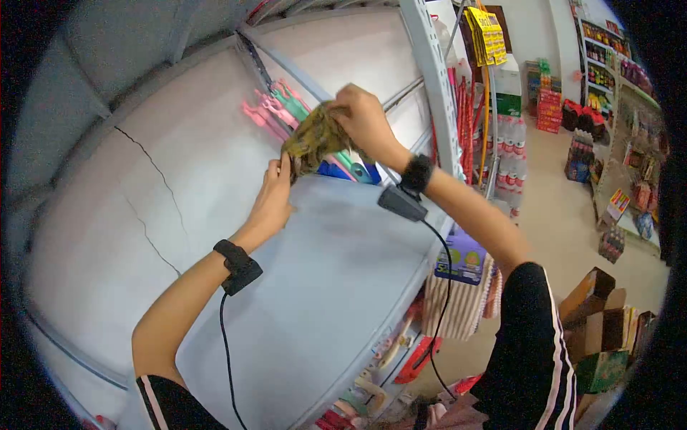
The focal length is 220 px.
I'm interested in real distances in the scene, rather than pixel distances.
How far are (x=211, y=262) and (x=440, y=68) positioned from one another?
0.41 metres

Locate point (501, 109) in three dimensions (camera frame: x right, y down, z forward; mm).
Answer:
(1113, -702, 1103)

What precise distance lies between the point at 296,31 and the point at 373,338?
1230mm

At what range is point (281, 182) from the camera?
1.135ft

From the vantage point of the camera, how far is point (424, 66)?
0.25 m

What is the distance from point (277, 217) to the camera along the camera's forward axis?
325mm

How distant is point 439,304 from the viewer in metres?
0.47

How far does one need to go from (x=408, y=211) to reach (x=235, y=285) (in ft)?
0.89

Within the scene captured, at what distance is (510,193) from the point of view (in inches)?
55.65

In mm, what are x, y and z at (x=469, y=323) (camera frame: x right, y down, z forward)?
(318, 277, 421)

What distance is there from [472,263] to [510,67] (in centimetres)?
136.1

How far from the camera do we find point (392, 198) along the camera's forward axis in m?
0.30

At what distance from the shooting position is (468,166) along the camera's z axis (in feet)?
3.87

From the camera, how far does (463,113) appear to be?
1.16 meters

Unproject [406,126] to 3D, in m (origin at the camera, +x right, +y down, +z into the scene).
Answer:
(0.413, -0.526, 1.264)

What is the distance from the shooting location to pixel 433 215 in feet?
1.27
